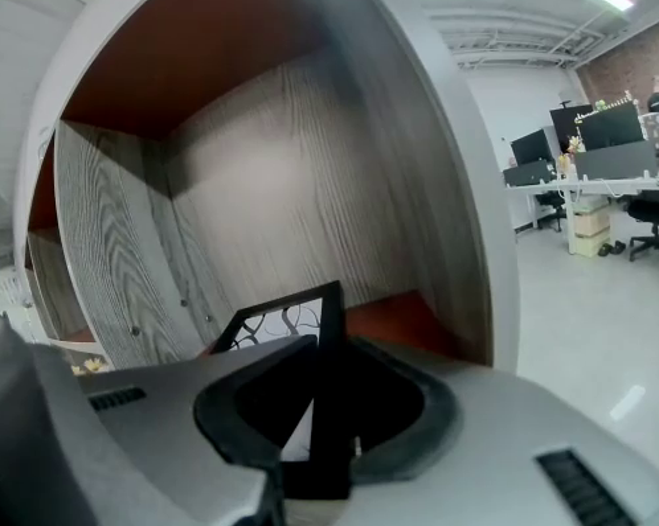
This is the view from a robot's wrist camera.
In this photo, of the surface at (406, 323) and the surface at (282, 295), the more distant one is the surface at (282, 295).
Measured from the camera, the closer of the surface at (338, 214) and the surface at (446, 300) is the surface at (446, 300).
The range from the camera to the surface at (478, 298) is 6.1 cm.
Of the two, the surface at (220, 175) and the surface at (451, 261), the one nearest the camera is the surface at (451, 261).
